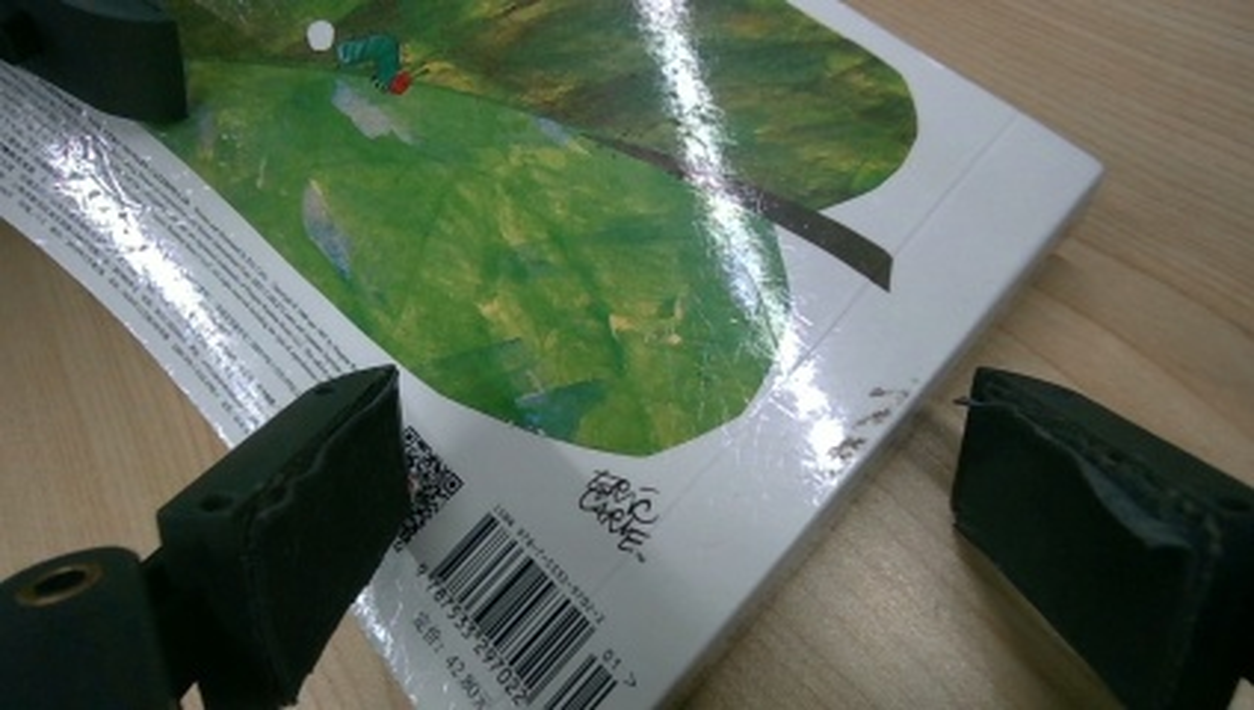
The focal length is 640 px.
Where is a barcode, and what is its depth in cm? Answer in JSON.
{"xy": [489, 575], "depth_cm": 8.2}
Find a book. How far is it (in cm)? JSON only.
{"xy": [672, 220], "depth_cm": 9.5}
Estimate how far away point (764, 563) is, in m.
0.077
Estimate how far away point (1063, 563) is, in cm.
6.7
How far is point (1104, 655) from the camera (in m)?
0.062
